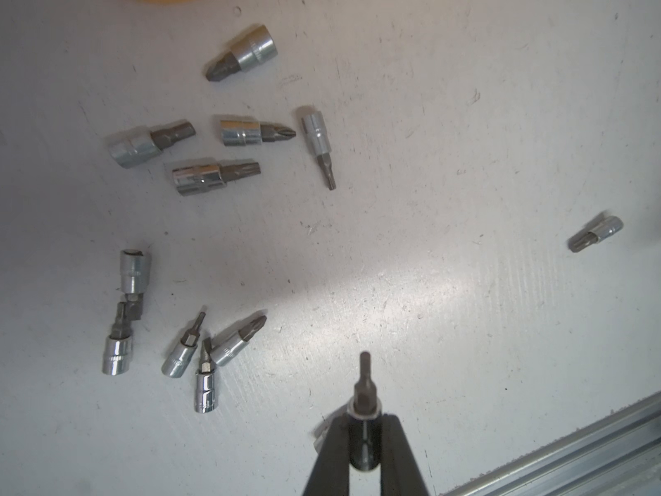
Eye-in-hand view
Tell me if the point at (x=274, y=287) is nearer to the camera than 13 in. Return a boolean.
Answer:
True
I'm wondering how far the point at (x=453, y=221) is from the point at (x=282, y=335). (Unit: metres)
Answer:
roughly 0.122 m
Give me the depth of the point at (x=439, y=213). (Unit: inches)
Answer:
That's 6.6 in.
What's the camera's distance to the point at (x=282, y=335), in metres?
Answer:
Roughly 0.163 m.
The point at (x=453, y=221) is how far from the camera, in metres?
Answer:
Its depth is about 0.169 m.
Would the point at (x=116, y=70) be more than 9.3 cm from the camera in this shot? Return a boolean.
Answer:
True
